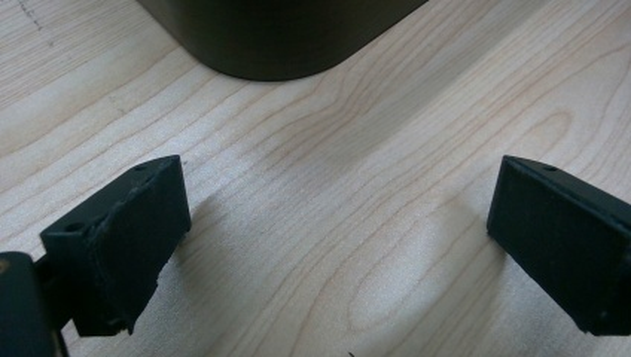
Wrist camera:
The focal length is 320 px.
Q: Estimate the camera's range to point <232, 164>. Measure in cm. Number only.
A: 10.4
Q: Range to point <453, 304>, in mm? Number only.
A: 89
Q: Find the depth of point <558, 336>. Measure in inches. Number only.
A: 3.4
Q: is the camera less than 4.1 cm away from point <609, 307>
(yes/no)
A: No.
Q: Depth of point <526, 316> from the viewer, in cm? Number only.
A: 8.7
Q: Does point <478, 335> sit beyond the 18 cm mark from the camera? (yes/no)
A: No.
